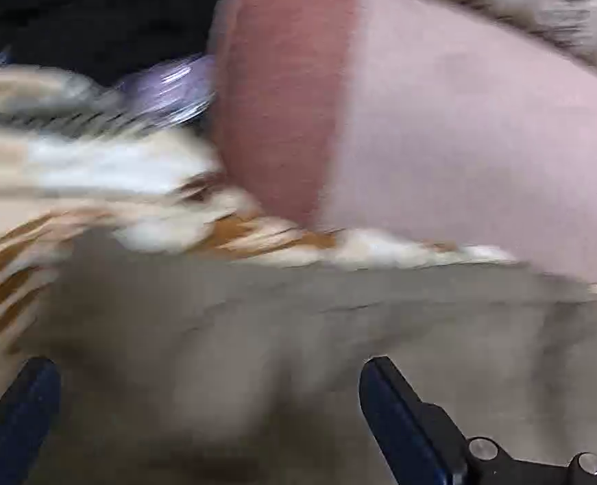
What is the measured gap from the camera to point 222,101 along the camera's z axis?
1.120ft

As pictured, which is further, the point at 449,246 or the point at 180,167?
the point at 449,246

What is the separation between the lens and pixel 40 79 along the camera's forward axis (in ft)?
0.94

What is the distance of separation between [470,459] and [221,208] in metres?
0.28

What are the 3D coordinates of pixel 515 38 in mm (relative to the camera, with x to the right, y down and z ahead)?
(203, -177, 310)

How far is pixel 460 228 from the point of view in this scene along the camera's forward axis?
1.204ft

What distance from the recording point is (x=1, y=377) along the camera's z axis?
197 millimetres

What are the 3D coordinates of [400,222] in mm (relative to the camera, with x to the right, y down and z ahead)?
(89, -17, 361)

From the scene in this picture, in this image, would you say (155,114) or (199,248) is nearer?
(199,248)

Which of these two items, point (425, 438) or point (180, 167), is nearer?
point (425, 438)

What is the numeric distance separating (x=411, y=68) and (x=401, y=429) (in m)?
0.28

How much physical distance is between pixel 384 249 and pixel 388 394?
26.4 centimetres

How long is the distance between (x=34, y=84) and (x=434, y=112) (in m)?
0.33

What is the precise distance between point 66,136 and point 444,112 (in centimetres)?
29.6

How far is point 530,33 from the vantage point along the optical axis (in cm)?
31.0

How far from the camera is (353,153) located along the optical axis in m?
0.32

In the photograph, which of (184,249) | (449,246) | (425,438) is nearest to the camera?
(425,438)

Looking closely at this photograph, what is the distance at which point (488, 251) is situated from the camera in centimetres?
38.2

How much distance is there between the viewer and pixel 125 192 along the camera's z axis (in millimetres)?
289

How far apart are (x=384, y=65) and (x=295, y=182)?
11.9 cm

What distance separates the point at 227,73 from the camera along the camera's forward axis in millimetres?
332

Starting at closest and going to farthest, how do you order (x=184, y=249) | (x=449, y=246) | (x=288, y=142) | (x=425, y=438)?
(x=425, y=438) → (x=184, y=249) → (x=288, y=142) → (x=449, y=246)

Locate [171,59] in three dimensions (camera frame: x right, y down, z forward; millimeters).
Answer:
(-109, -168, 347)
